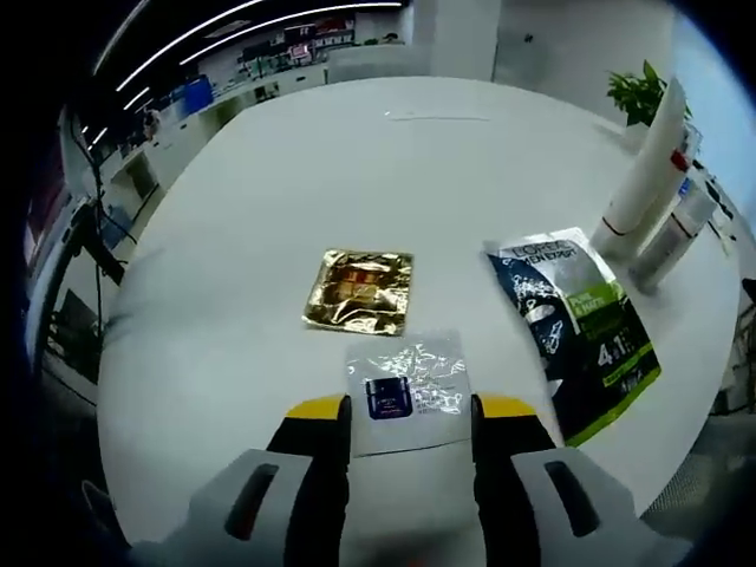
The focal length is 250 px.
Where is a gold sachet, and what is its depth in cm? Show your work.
Location: (360, 289)
Endpoints: (313, 286), (408, 296)
Size in the image = √((408 − 313)² + (296 − 286)²) = 96 px
Physical size ≈ 6.6 cm
Distance from the camera = focal length × physical size ÷ size in the image = 250 × 6.6 ÷ 96 = 17.2 cm
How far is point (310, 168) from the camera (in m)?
0.258
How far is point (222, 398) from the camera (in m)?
0.118
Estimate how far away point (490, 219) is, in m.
0.202
